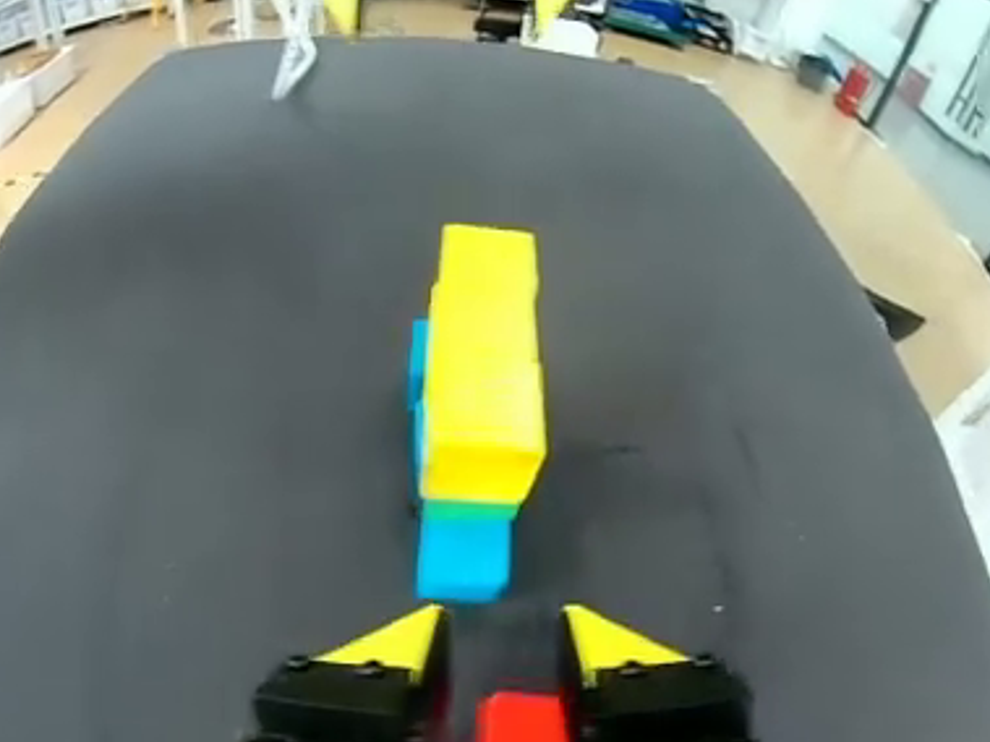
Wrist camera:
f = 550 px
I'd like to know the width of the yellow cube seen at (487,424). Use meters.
Just about 0.031 m.

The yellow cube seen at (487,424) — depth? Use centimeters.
Roughly 14.0 cm from the viewpoint.

